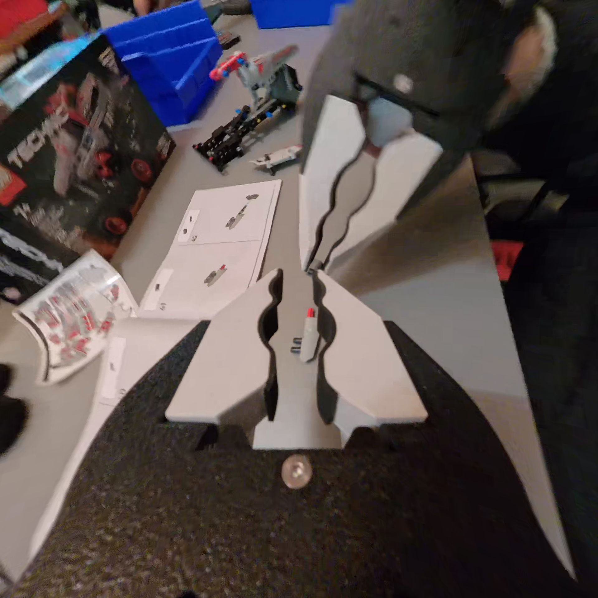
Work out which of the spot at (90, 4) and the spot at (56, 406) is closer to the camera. spot at (56, 406)
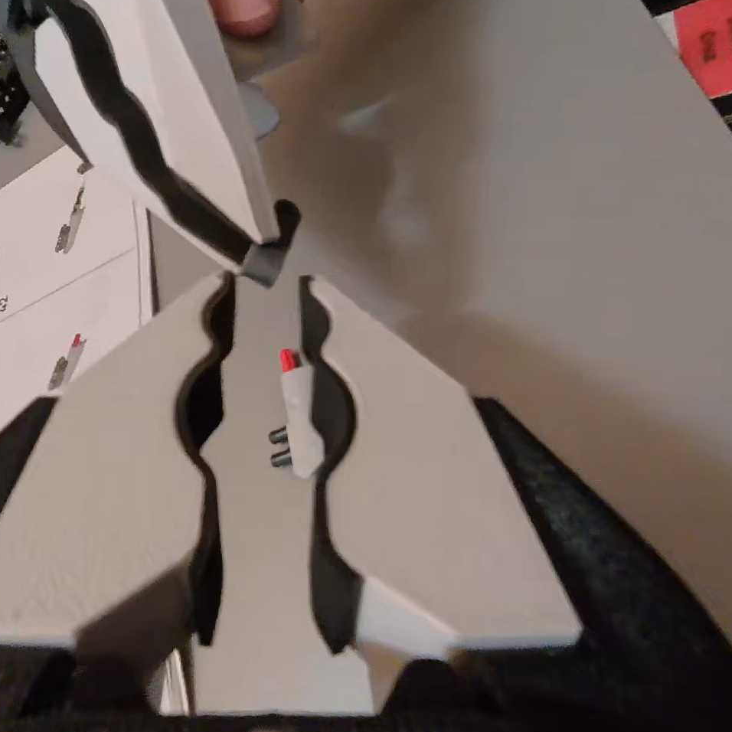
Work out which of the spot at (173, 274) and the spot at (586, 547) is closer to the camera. spot at (586, 547)
